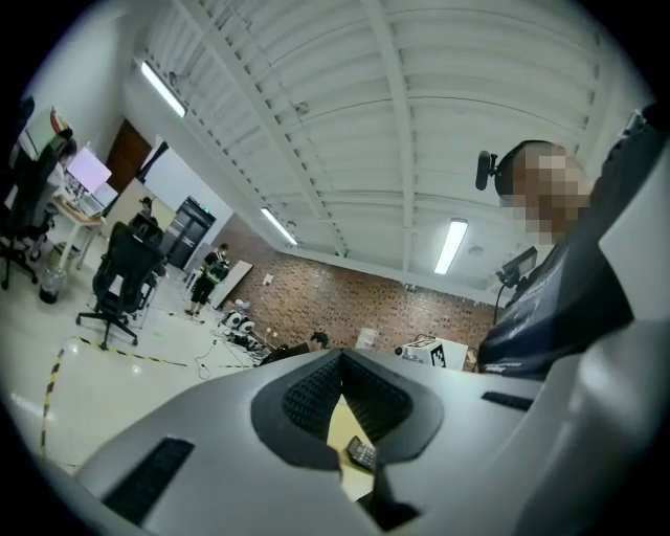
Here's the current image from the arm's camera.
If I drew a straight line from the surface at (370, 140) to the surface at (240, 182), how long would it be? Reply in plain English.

In the real scene, the surface at (370, 140) and the surface at (240, 182) are separated by 2.76 meters, point to point.

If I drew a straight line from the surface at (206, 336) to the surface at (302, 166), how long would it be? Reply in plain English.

In the real scene, the surface at (206, 336) and the surface at (302, 166) are separated by 3.16 meters, point to point.

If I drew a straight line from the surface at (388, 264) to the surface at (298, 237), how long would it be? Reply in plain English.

In the real scene, the surface at (388, 264) and the surface at (298, 237) are separated by 2.53 meters, point to point.

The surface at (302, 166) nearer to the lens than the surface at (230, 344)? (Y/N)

Y

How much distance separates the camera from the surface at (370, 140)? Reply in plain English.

Looking through the camera, the surface at (370, 140) is about 1.39 meters away.

